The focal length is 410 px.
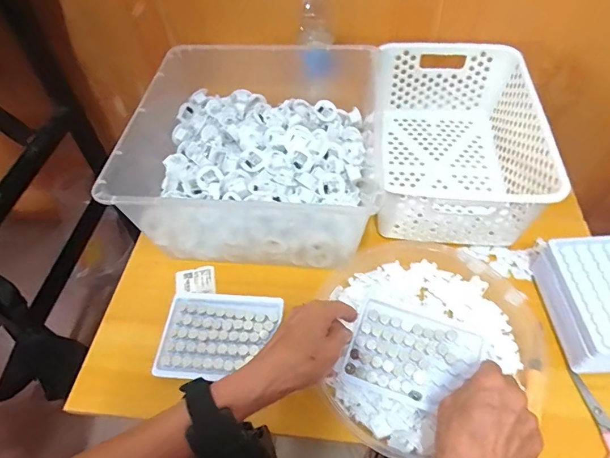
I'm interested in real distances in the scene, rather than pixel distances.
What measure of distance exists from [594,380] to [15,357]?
0.907 m

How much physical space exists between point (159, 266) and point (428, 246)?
348 mm

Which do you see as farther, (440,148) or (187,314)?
(440,148)

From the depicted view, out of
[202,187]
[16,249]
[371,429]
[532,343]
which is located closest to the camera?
[371,429]

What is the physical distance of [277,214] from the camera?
498mm

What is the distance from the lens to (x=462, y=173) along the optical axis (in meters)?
0.616

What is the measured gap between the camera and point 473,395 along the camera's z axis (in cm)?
33.4

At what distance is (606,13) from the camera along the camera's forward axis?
0.668 metres

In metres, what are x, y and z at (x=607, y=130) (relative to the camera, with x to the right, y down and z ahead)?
(0.589, -0.191, 0.806)

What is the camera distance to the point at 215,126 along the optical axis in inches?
22.85

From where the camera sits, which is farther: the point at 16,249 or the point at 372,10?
the point at 16,249

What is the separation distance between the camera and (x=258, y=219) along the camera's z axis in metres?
0.494

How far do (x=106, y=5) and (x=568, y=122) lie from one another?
1.048 metres

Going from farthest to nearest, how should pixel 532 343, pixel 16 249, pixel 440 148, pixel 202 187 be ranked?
pixel 16 249
pixel 440 148
pixel 202 187
pixel 532 343

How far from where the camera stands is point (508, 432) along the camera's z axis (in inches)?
12.35

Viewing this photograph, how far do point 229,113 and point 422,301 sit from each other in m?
0.373

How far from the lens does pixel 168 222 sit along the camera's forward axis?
1.638ft

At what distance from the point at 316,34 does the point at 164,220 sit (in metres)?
0.406

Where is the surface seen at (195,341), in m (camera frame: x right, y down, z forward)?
(-0.120, 0.124, 0.456)

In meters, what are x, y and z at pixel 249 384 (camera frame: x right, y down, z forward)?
(-0.042, 0.118, 0.313)

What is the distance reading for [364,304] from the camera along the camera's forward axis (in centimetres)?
46.5

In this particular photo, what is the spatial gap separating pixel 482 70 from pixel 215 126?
41.8cm
